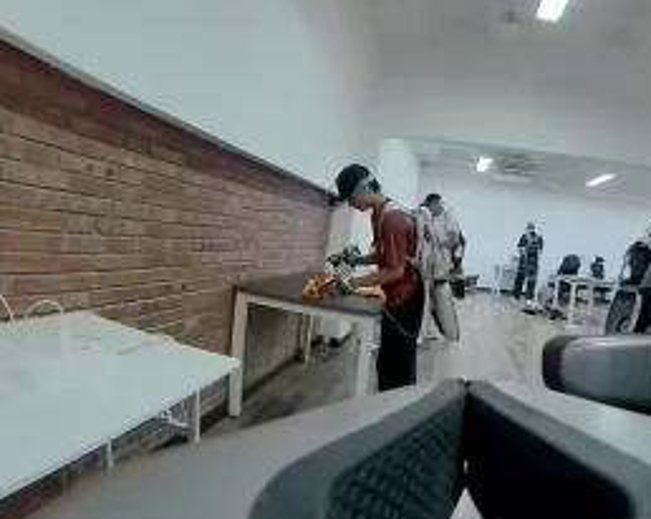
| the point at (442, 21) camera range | 299.2 centimetres |
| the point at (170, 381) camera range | 93.1 centimetres |
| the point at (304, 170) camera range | 256.7 centimetres |
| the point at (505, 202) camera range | 500.8 centimetres |
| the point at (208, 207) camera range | 191.2 centimetres |
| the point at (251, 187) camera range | 225.6 centimetres |
